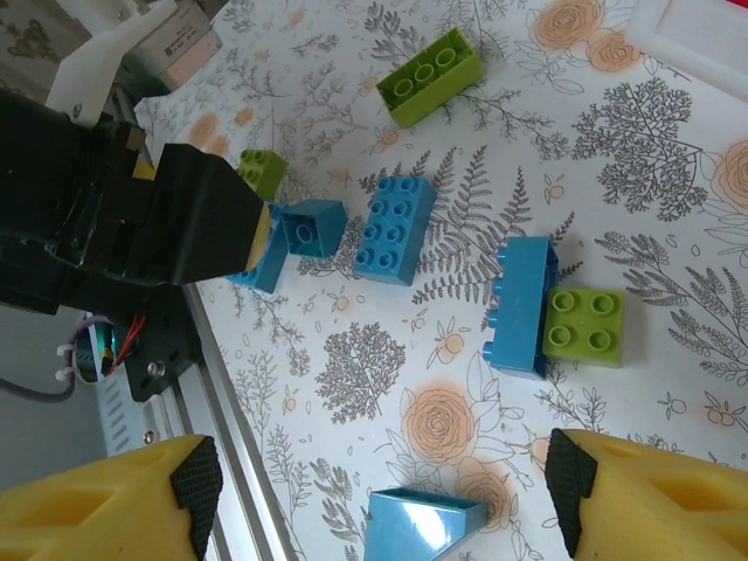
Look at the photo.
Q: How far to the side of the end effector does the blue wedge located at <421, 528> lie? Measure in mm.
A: Right 18mm.
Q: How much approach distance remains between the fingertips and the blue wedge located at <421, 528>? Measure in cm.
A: 6.4cm.
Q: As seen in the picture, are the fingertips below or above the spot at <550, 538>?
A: Above.
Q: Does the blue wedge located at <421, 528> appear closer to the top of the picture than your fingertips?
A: No.
